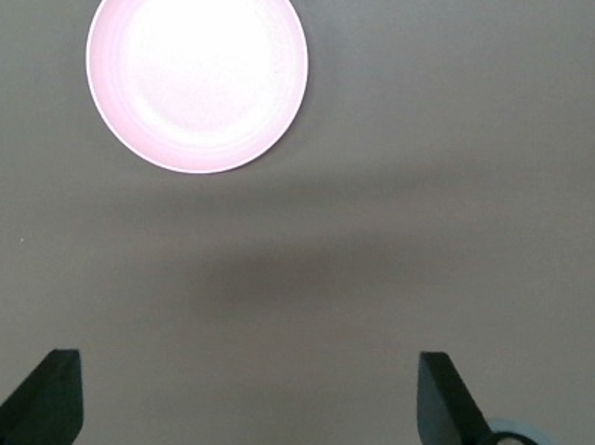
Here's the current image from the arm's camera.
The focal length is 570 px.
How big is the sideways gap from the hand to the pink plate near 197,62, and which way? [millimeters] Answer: Estimate: 73 mm left.
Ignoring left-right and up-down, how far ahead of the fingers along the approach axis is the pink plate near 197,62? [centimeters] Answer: 36.9 cm ahead.
